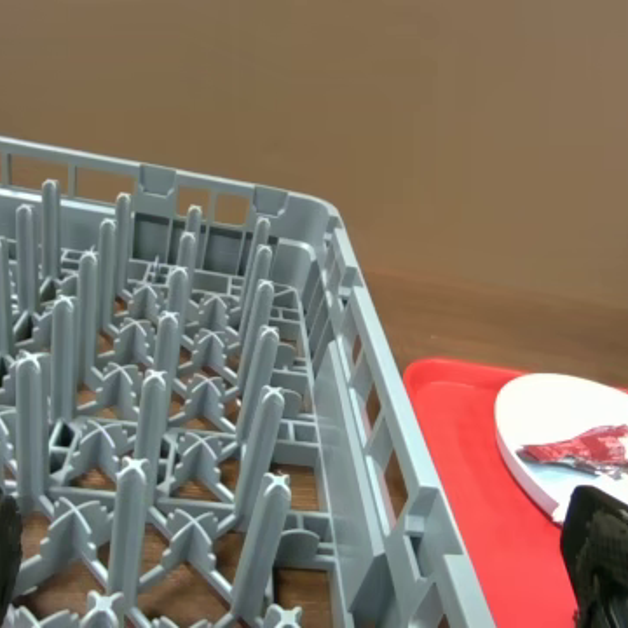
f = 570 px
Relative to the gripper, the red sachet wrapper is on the right.
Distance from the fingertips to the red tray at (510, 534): 28.6 centimeters.
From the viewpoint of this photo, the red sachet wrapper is 39.7 centimeters away.
